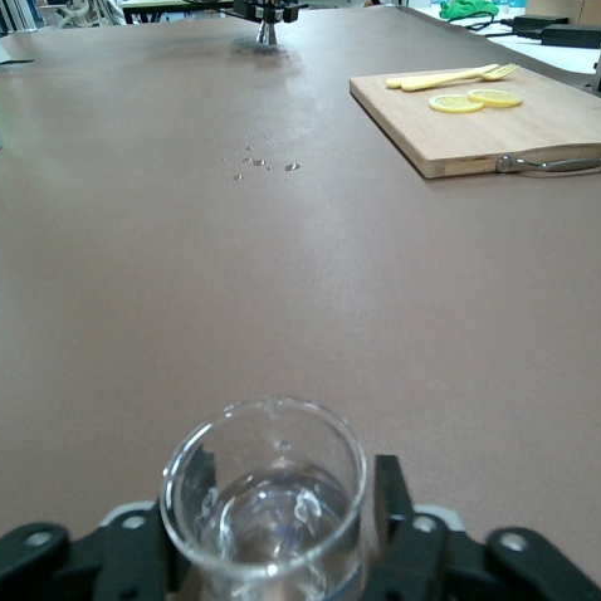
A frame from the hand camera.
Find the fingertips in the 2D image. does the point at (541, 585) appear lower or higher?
lower
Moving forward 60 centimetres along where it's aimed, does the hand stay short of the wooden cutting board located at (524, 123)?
no
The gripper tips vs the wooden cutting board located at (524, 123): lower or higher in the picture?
lower
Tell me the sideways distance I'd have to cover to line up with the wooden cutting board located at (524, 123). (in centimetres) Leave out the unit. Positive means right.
+19.8
